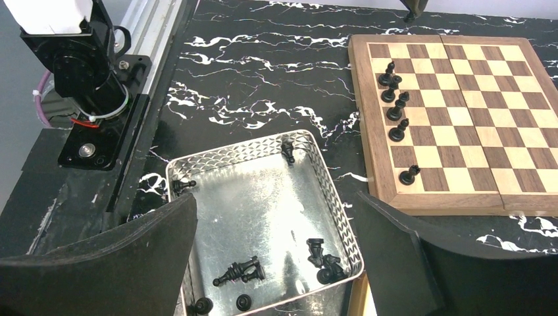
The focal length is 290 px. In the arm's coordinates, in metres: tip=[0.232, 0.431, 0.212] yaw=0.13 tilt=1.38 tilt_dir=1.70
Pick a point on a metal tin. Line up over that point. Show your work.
Metal tin: pixel (263, 191)
Spot straight below the gripper: (269, 261)
Error right in the picture ≈ -0.007 m
Error up in the picture ≈ 0.083 m
Picture right, in the arm's axes = (cos(yaw), sin(yaw)) = (cos(0.13), sin(0.13)) = (0.992, 0.130)
Picture up, in the arm's axes = (-sin(yaw), cos(yaw)) = (-0.130, 0.992)
Move = error right × picture right + error up × picture up = -0.007 × (0.992, 0.130) + 0.083 × (-0.130, 0.992) = (-0.018, 0.081) m
New position = tip + move = (0.232, 0.431) + (-0.018, 0.081) = (0.214, 0.512) m
Distance to move = √((-0.018)² + 0.081²) = 0.083 m
Lined up already (within 0.02 m)? 0.083 ≥ 0.02, so no
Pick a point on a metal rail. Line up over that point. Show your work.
Metal rail: pixel (154, 40)
Spot straight below the gripper: (269, 261)
Error right in the picture ≈ -0.195 m
Error up in the picture ≈ 0.355 m
Picture right, in the arm's axes = (cos(yaw), sin(yaw)) = (cos(0.13), sin(0.13)) = (0.992, 0.130)
Picture up, in the arm's axes = (-sin(yaw), cos(yaw)) = (-0.130, 0.992)
Move = error right × picture right + error up × picture up = -0.195 × (0.992, 0.130) + 0.355 × (-0.130, 0.992) = (-0.240, 0.327) m
New position = tip + move = (0.232, 0.431) + (-0.240, 0.327) = (-0.008, 0.758) m
Distance to move = √((-0.240)² + 0.327²) = 0.406 m
Lined up already (within 0.02 m)? 0.406 ≥ 0.02, so no
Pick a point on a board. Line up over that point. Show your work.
Board: pixel (474, 98)
Spot straight below the gripper: (269, 261)
Error right in the picture ≈ 0.285 m
Error up in the picture ≈ 0.210 m
Picture right, in the arm's axes = (cos(yaw), sin(yaw)) = (cos(0.13), sin(0.13)) = (0.992, 0.130)
Picture up, in the arm's axes = (-sin(yaw), cos(yaw)) = (-0.130, 0.992)
Move = error right × picture right + error up × picture up = 0.285 × (0.992, 0.130) + 0.210 × (-0.130, 0.992) = (0.255, 0.245) m
New position = tip + move = (0.232, 0.431) + (0.255, 0.245) = (0.487, 0.676) m
Distance to move = √(0.255² + 0.245²) = 0.354 m
Lined up already (within 0.02 m)? 0.354 ≥ 0.02, so no
